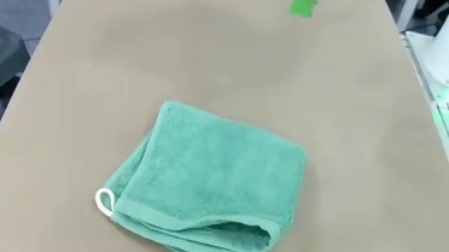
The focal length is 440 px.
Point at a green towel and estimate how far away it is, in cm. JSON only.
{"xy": [210, 183], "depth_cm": 47.7}
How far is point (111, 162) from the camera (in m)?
0.490
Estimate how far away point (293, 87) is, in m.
0.592
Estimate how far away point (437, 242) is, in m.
0.465
